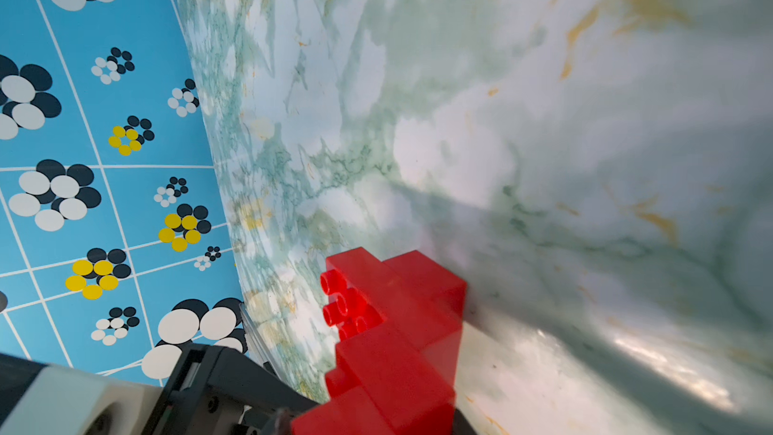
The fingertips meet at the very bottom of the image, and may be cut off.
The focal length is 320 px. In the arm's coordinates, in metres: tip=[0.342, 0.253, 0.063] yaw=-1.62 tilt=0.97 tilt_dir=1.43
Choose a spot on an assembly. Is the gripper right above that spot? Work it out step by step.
Assembly: pixel (388, 372)
Spot straight below the gripper: (476, 354)
Gap right in the image ≈ 0.009 m (as if seen from straight overhead; perspective puts the point's pixel left of the landing spot)
Gap up in the image ≈ 0.024 m (as if seen from straight overhead; perspective puts the point's pixel below the landing spot)
Image right, in the arm's axes = (cos(yaw), sin(yaw)) = (cos(-1.62), sin(-1.62)) = (-0.049, -0.999)
Image up, in the arm's axes = (-sin(yaw), cos(yaw)) = (0.999, -0.049)
Move = gap right × image right + gap up × image up = 0.009 × (-0.049, -0.999) + 0.024 × (0.999, -0.049) = (0.024, -0.010) m
Goal = tip + move = (0.342, 0.253) + (0.024, -0.010) = (0.366, 0.243) m
Length of the move = √(0.024² + (-0.010)²) = 0.026 m
Lined up (within 0.02 m)? 0.026 ≥ 0.02, so no
